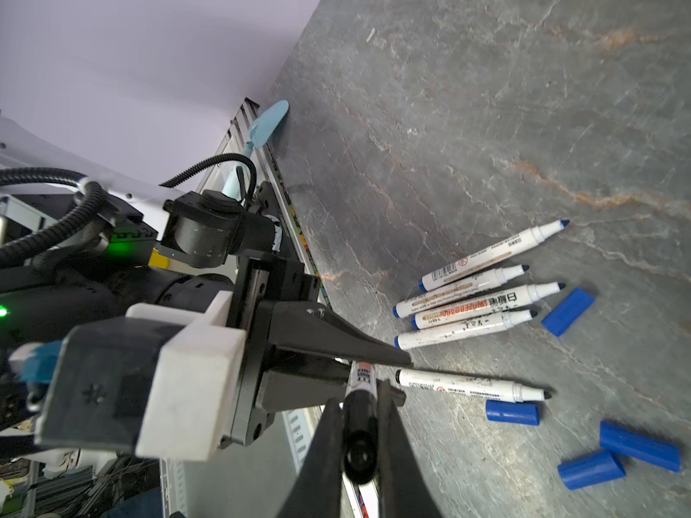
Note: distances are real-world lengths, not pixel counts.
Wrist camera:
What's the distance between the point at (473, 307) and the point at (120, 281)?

0.258 m

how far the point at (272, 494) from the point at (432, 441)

0.258 m

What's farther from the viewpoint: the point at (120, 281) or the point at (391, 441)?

The point at (120, 281)

